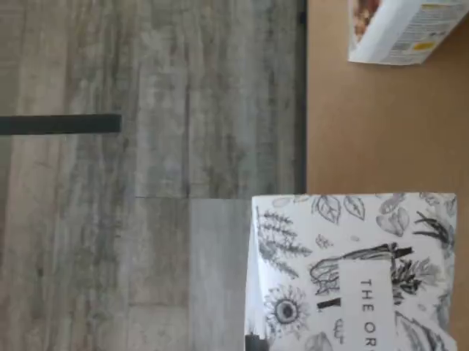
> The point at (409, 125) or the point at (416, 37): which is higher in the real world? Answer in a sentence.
The one that's higher is the point at (416, 37).
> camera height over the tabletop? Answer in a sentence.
The lens's height over the tabletop is 33.6 cm.
